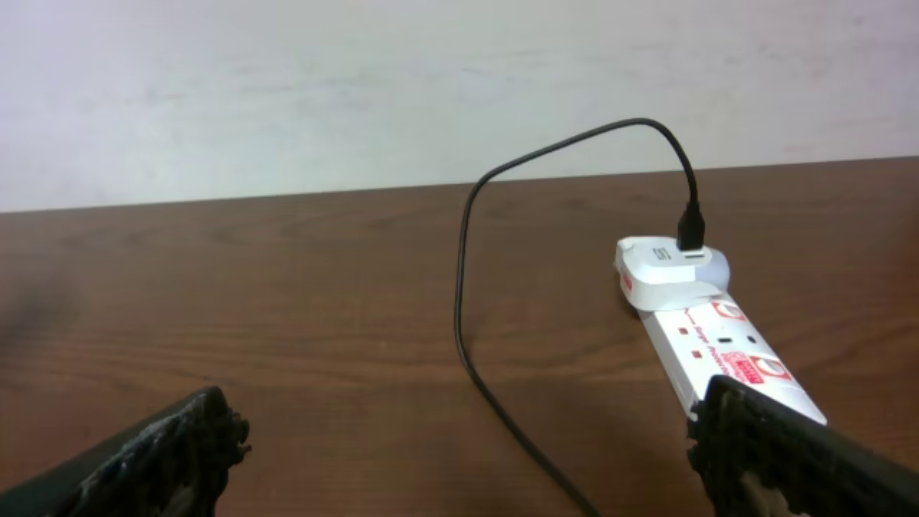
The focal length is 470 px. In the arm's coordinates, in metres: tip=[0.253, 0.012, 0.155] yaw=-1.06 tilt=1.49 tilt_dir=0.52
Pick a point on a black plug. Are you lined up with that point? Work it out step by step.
Black plug: at (691, 229)
Spot straight below the gripper: below the image
Error right in the image ≈ 0.157 m
Error up in the image ≈ 0.229 m
Image right, in the arm's axes = (cos(yaw), sin(yaw)) = (cos(-1.06), sin(-1.06)) = (0.489, -0.872)
Image up, in the arm's axes = (-sin(yaw), cos(yaw)) = (0.872, 0.489)
Move = error right × image right + error up × image up = 0.157 × (0.489, -0.872) + 0.229 × (0.872, 0.489) = (0.276, -0.025) m
Target = tip + move = (0.253, 0.012) + (0.276, -0.025) = (0.529, -0.013) m
Length of the move = √(0.276² + (-0.025)²) = 0.277 m
Lined up (within 0.02 m)? 0.277 ≥ 0.02, so no
